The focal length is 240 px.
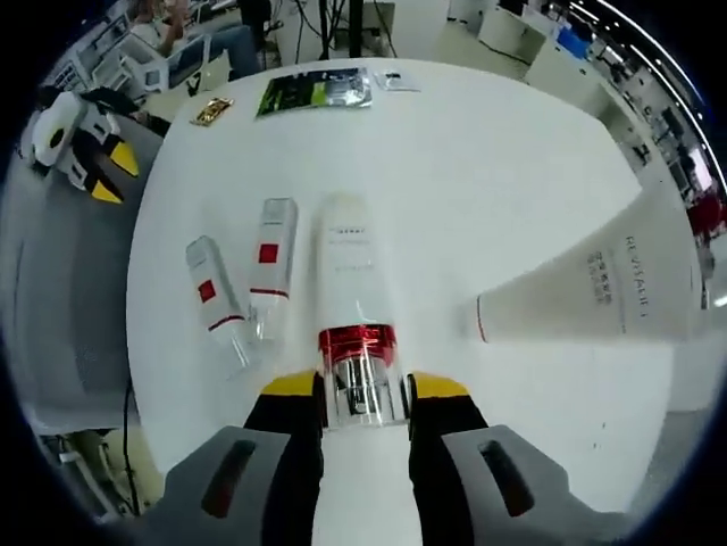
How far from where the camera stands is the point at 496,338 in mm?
146

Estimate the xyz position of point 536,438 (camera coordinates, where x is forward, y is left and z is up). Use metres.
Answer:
(0.161, -0.188, -0.187)

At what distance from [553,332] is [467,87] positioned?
1.350 ft

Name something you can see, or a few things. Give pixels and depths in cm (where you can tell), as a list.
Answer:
- white table [477, 171]: 24.0 cm
- red band [358, 340]
- white tube [591, 298]

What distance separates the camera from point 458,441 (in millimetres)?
50

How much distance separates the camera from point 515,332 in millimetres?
123

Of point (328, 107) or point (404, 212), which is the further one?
point (328, 107)

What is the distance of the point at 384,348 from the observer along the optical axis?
4.23 inches

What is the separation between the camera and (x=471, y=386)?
17.9 centimetres

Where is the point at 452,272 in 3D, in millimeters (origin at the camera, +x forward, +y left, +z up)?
(206, -78, -3)

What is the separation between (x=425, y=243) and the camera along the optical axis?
0.211 metres

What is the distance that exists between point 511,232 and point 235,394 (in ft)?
1.027

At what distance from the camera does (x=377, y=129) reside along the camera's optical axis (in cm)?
24.9

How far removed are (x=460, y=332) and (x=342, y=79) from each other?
369 millimetres

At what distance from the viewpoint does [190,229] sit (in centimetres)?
20.5

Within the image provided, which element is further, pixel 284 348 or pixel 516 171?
pixel 516 171

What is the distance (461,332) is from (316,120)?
285mm

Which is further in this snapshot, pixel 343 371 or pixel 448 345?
pixel 448 345
